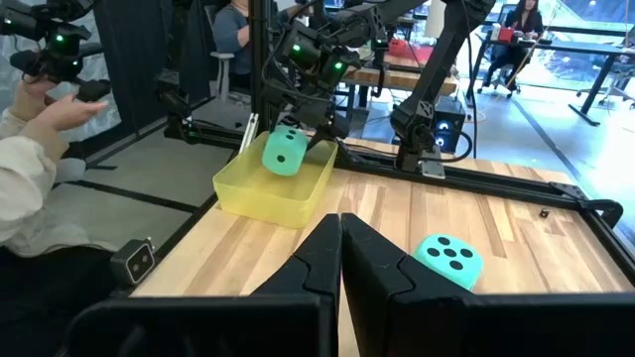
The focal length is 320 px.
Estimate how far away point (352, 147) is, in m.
0.862
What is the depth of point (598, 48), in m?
3.544
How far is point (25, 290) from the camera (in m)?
0.665
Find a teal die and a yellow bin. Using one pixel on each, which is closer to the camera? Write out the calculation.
Teal die: at (288, 142), depth ≈ 65.8 cm
Yellow bin: at (270, 197), depth ≈ 55.8 cm
Compare the depths: 55.8 < 65.8
Closer: yellow bin
